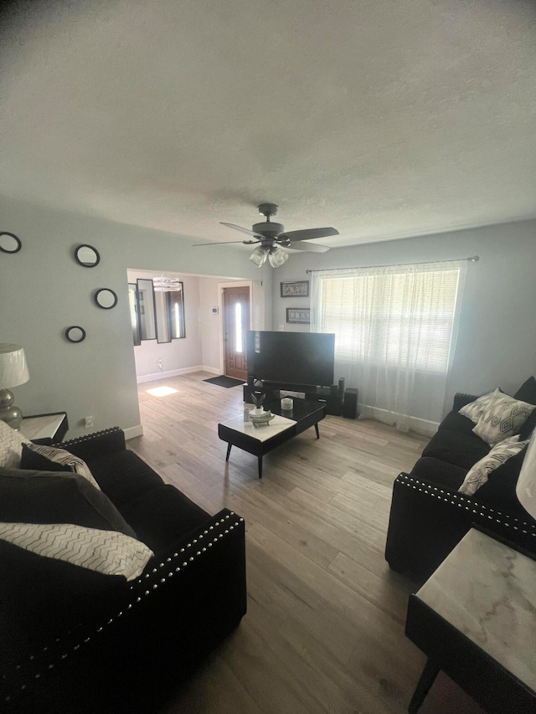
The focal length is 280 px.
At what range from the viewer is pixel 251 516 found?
2166 mm

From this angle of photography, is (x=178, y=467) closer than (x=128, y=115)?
No

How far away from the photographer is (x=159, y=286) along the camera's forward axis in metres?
5.06

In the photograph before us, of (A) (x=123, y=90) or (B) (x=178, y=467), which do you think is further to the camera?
(B) (x=178, y=467)

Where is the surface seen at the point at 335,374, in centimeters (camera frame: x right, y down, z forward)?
(109, 28, 445)

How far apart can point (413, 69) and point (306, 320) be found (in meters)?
3.67

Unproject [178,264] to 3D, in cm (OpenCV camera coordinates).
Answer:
(-116, -119, 357)

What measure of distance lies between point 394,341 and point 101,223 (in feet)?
12.3

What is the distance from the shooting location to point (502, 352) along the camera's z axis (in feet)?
9.80

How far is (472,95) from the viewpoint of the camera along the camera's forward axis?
3.53 ft

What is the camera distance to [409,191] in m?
2.04

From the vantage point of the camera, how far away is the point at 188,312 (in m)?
6.34

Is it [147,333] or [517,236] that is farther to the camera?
[147,333]

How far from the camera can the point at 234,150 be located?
58.5 inches

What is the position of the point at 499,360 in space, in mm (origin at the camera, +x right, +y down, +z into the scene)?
(2530, 37, 3014)

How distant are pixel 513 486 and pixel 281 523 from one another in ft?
4.82

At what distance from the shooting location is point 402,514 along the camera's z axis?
1.61 metres

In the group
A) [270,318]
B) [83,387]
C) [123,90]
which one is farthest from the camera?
[270,318]

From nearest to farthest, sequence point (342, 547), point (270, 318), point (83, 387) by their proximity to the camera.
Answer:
point (342, 547) → point (83, 387) → point (270, 318)

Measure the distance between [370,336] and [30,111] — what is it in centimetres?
375

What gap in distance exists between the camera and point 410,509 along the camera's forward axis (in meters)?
1.57

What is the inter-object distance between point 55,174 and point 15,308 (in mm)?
1346

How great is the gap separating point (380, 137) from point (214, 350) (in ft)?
17.7
